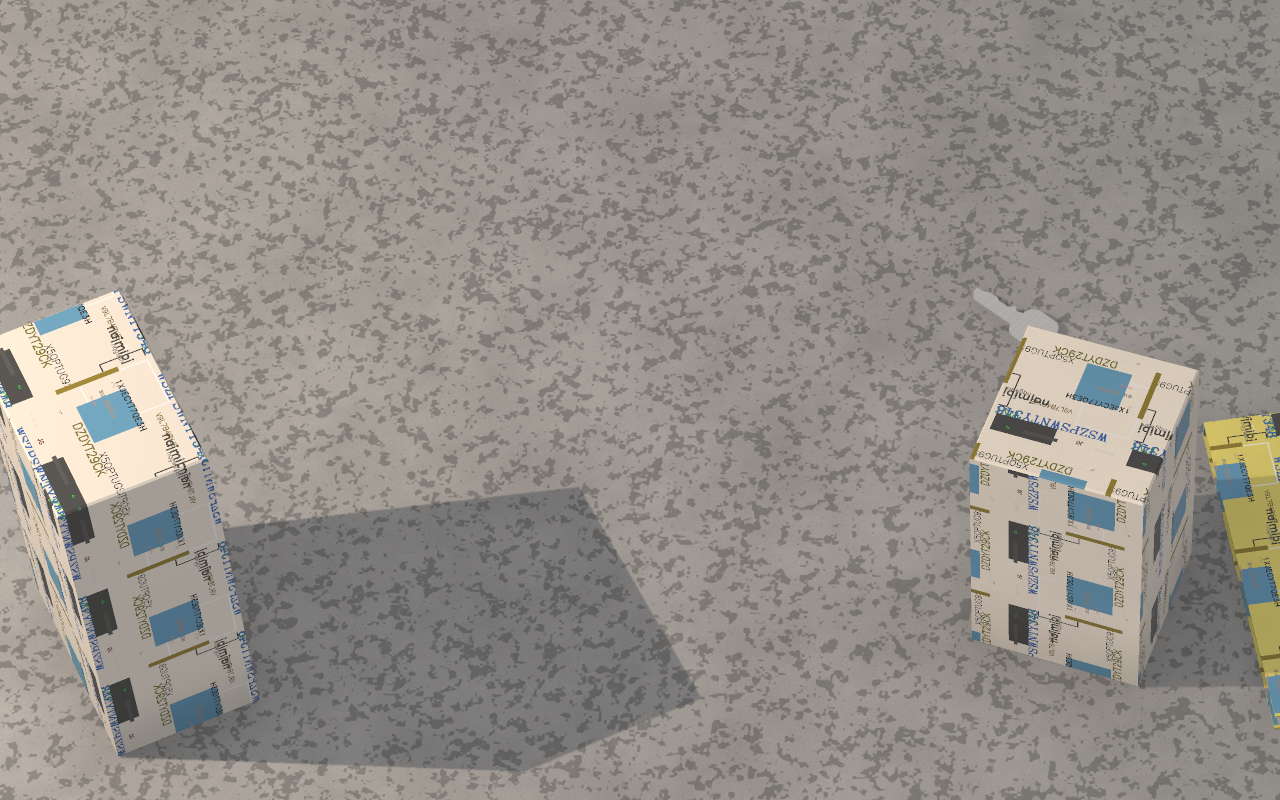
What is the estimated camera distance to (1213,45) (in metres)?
2.198

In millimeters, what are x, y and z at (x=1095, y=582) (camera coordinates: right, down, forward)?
(181, 72, 1939)

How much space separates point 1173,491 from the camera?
194.3 centimetres

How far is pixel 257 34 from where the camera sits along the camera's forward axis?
2.239 metres

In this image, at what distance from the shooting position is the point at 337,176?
2.182 m

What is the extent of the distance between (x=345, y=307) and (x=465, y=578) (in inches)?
6.28

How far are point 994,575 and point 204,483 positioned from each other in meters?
0.321

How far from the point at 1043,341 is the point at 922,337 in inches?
6.59

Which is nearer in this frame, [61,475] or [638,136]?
[61,475]

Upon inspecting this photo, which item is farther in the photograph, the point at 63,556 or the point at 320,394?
the point at 320,394

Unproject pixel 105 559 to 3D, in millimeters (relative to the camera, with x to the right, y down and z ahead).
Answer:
(-207, 62, 1897)

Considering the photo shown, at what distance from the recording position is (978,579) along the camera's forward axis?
1968mm

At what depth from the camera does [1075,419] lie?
191.5 cm

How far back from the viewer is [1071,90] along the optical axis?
2.187 metres

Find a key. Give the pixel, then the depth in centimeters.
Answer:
[1014,316], 210.4 centimeters

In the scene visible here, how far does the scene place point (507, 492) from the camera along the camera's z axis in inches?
81.30

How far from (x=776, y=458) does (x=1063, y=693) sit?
0.170 m

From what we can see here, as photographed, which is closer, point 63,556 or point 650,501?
point 63,556
